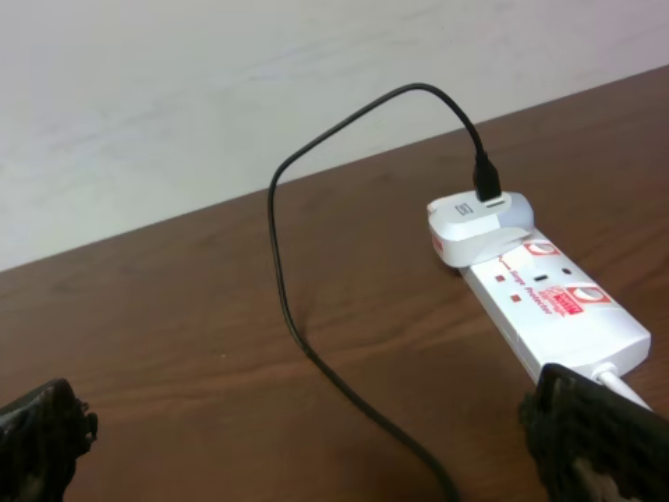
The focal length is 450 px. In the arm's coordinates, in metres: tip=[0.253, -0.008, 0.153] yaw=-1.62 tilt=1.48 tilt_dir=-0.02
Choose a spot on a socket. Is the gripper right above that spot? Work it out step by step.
Socket: pixel (544, 285)
Spot straight below the gripper: below the image
Offset right in the image: about 0.125 m
Offset up in the image: about 0.176 m
Image right, in the arm's axes = (cos(yaw), sin(yaw)) = (cos(-1.62), sin(-1.62)) = (-0.049, -0.999)
Image up, in the arm's axes = (-sin(yaw), cos(yaw)) = (0.999, -0.049)
Move = offset right * image right + offset up * image up = 0.125 * (-0.049, -0.999) + 0.176 * (0.999, -0.049) = (0.170, -0.133) m
New position = tip + move = (0.253, -0.008) + (0.170, -0.133) = (0.423, -0.141) m
Length of the move = sqrt(0.170^2 + (-0.133)^2) = 0.216 m
Lined up (within 0.02 m)? 0.216 >= 0.02, so no
